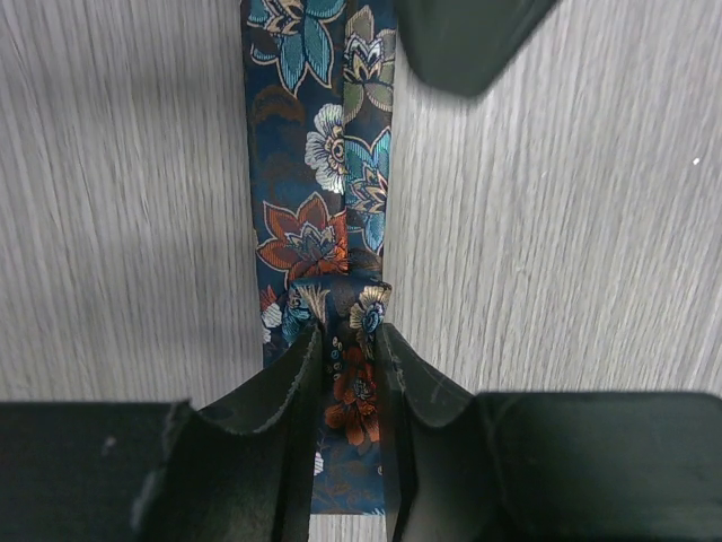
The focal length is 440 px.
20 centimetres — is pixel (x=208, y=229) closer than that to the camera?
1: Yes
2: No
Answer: 1
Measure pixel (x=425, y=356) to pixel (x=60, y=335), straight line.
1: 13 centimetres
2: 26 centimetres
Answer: 1
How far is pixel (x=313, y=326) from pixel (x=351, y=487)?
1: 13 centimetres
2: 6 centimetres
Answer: 2
